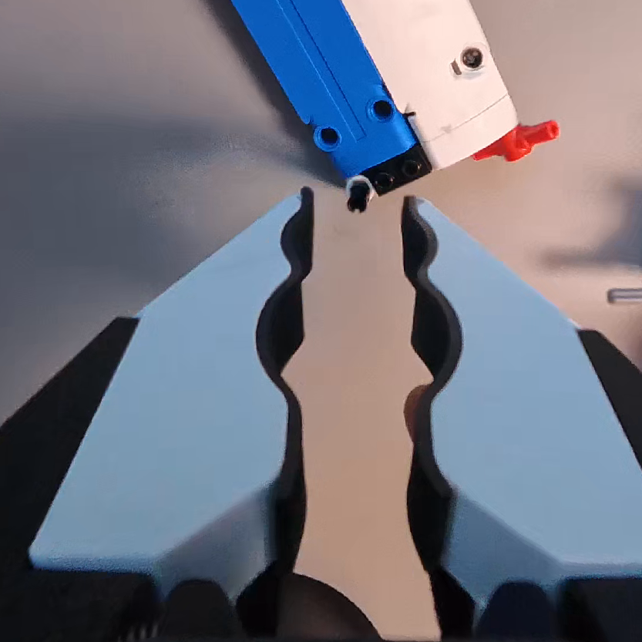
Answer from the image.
How far away from the viewer does the spot at pixel [478, 57] sit? Measure in centimetres.
14.3 centimeters
How far away from the viewer does the spot at pixel [7, 640] sit? Measure in centimetres.
6.2 centimeters
How far away from the viewer does the spot at pixel [599, 273] sit? Measure in centimetres.
17.7 centimeters
How far away from the viewer does the spot at pixel [624, 9] sit? Measure in centimetres.
15.0 centimeters
How far away from the viewer does the spot at pixel [301, 193] sit? Measure in centimetres.
13.8 centimeters
